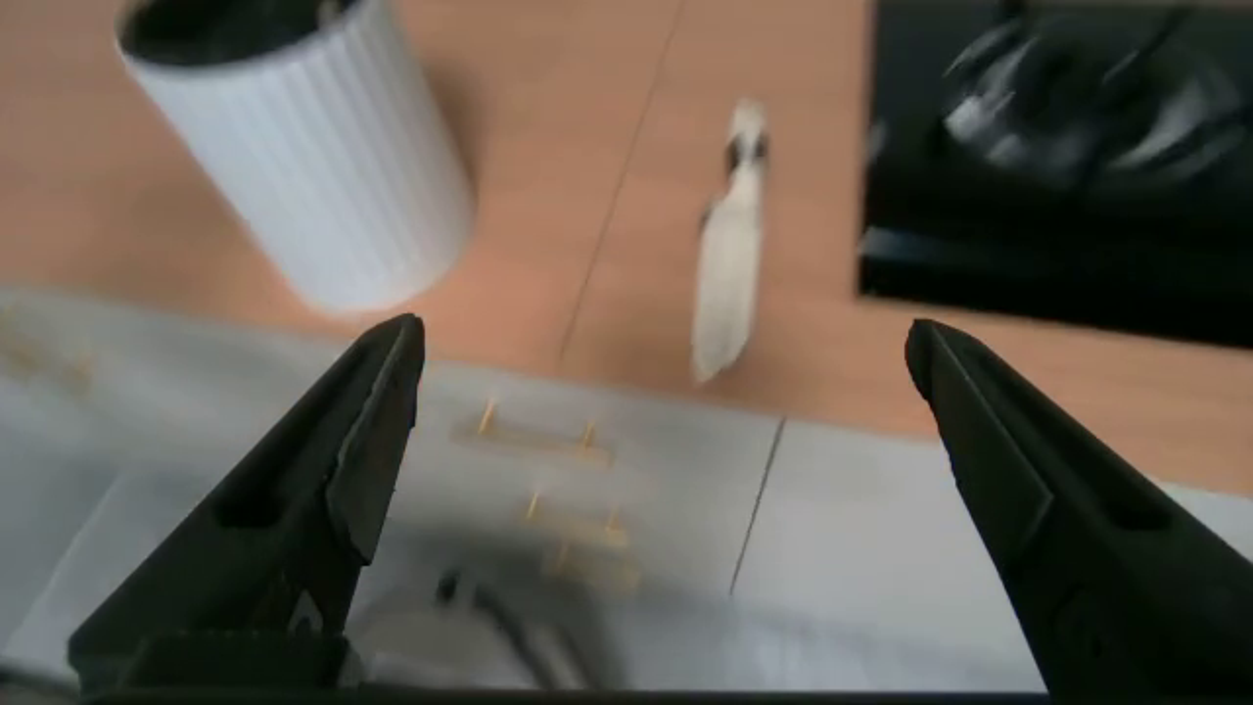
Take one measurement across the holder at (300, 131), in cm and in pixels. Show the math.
Actual size ≈ 13.5 cm
Edge pixels: (222, 190), (410, 49)
Apparent size = √((410 − 222)² + (190 − 49)²) = 235 px
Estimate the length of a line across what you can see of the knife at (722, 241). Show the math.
Actual size ≈ 4.2 cm
Edge pixels: (700, 239), (761, 245)
Apparent size = √((761 − 700)² + (245 − 239)²) = 61 px
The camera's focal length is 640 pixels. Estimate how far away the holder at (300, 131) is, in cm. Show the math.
Distance = focal length × actual size ÷ apparent size = 640 × 13.5 ÷ 235 = 36.8 cm
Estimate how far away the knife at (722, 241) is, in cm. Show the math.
Distance = focal length × actual size ÷ apparent size = 640 × 4.2 ÷ 61 = 44.1 cm
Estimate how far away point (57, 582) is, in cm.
118.4
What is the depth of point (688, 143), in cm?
51.3
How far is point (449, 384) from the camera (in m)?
0.451
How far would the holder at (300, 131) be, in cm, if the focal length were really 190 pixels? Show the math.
Distance = focal length × actual size ÷ apparent size = 190 × 13.5 ÷ 235 = 10.9 cm
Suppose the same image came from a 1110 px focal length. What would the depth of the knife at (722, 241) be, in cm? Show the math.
Distance = focal length × actual size ÷ apparent size = 1110 × 4.2 ÷ 61 = 76.4 cm
